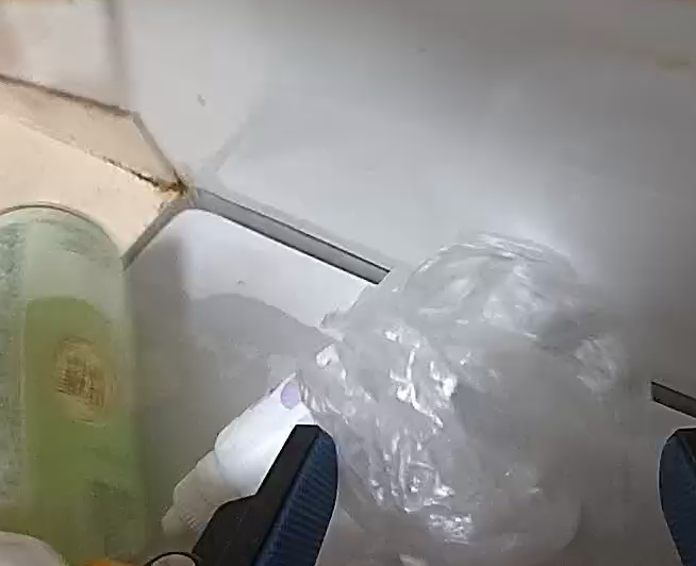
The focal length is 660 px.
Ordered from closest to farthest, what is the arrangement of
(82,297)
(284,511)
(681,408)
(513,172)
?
(284,511)
(513,172)
(681,408)
(82,297)

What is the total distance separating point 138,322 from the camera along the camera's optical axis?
10.03 inches

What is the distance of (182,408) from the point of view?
22.2 centimetres

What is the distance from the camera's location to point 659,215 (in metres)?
0.11

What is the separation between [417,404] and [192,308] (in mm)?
139

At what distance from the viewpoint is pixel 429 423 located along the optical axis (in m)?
0.13

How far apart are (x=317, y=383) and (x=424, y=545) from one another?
0.04m

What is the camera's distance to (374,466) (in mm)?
131

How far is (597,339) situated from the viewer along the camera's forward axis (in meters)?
0.14

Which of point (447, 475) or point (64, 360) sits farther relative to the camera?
point (64, 360)

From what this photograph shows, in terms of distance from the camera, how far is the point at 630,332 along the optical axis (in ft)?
0.48

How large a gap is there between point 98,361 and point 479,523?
0.393ft

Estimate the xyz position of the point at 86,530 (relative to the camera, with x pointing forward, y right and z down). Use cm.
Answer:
(15.4, -7.1, 6.3)

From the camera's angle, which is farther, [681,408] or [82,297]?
[82,297]

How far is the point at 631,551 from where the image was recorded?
14.3cm

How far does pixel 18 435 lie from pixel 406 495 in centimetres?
10.3

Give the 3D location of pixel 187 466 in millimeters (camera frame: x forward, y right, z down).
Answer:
(207, -55, 59)
